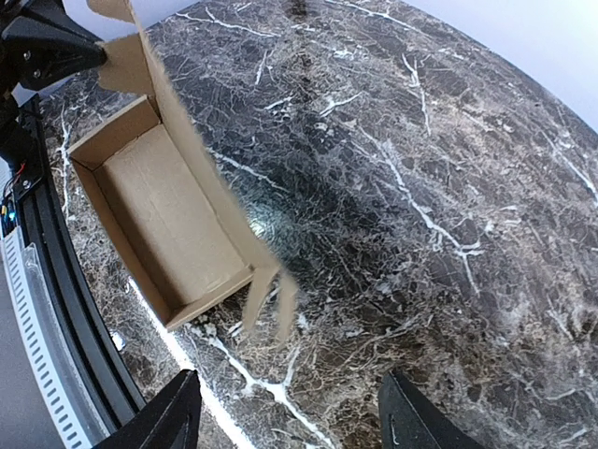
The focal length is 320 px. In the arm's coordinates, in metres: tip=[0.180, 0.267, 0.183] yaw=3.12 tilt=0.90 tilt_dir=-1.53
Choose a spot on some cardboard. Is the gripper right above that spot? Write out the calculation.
Cardboard: at (179, 231)
Going straight down, the gripper lands at: (309, 378)
Error right in the picture ≈ -0.118 m
Error up in the picture ≈ 0.127 m
Picture right, in the arm's axes = (cos(yaw), sin(yaw)) = (cos(3.12), sin(3.12)) = (-1.000, 0.022)
Picture up, in the arm's axes = (-sin(yaw), cos(yaw)) = (-0.022, -1.000)
Move = error right * picture right + error up * picture up = -0.118 * (-1.000, 0.022) + 0.127 * (-0.022, -1.000) = (0.115, -0.130) m
Target = tip + move = (0.180, 0.267) + (0.115, -0.130) = (0.295, 0.137) m
Distance to move = sqrt(0.115^2 + (-0.130)^2) = 0.174 m
Lined up (within 0.02 m)? 0.174 >= 0.02, so no
